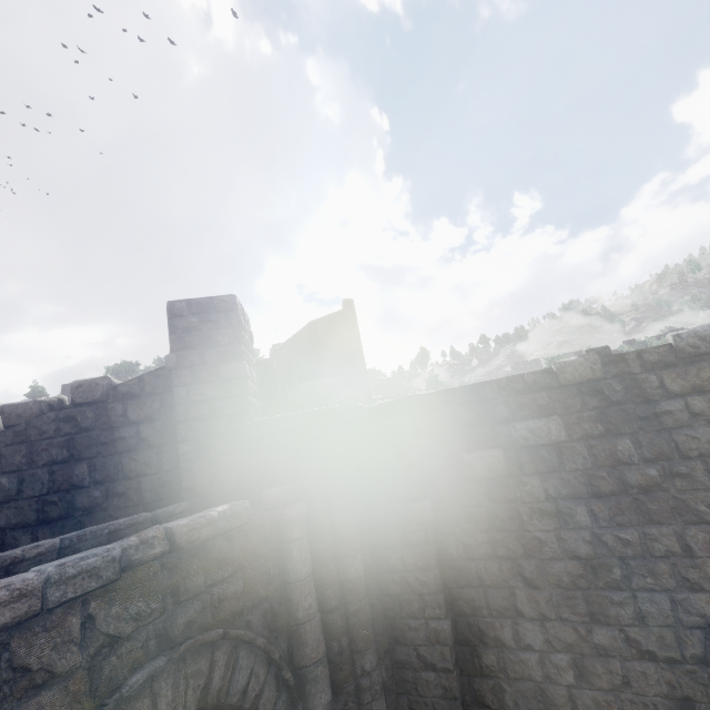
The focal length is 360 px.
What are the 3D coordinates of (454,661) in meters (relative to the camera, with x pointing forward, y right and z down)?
(5.54, 1.55, 4.78)

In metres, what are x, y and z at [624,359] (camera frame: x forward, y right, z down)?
(5.28, 4.00, 0.07)

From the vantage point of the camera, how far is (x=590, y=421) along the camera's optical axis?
5359mm

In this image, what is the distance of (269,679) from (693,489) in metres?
5.96

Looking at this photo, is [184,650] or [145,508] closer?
[184,650]

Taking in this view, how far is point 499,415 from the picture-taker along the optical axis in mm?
5941

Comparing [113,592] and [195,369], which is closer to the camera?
[113,592]

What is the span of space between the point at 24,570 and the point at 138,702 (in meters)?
2.06

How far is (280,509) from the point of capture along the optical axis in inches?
201

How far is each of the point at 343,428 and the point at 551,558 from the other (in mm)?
3719

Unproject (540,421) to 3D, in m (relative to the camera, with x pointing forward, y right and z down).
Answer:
(5.55, 2.91, 1.03)

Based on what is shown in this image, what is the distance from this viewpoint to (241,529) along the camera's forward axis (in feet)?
14.5

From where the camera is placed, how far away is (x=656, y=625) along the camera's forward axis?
15.4ft

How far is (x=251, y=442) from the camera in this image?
6.39 metres

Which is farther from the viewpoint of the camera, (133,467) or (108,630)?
(133,467)

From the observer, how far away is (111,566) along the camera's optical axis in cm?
299

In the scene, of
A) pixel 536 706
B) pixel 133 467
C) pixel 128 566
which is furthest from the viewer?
pixel 133 467

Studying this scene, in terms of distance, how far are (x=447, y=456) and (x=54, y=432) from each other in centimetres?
702

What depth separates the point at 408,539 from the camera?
6.03 metres

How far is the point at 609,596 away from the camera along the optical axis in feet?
16.3

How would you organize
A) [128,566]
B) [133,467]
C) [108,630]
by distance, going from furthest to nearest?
1. [133,467]
2. [128,566]
3. [108,630]

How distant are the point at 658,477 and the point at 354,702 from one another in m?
5.41

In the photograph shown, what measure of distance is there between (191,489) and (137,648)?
3.23 m
